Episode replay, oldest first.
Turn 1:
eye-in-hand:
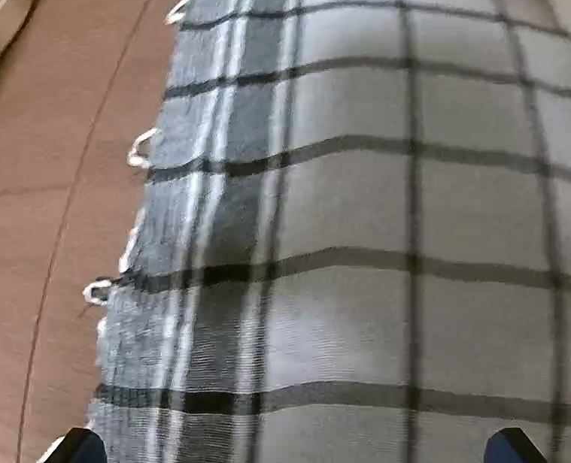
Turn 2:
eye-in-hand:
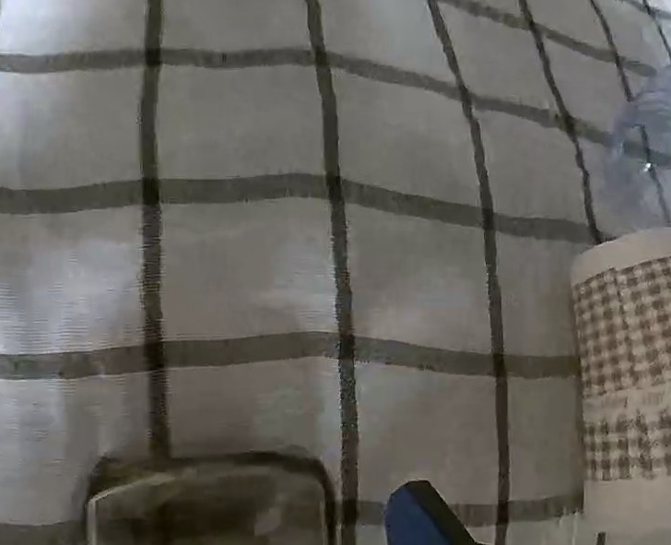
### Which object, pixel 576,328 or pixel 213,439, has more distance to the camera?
pixel 576,328

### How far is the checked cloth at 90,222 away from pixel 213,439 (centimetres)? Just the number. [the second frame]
7.7

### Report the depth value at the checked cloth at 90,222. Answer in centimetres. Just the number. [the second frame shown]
16.3

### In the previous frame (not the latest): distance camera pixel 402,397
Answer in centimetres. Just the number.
15.9

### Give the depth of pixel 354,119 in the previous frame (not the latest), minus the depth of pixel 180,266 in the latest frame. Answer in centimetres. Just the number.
4.1

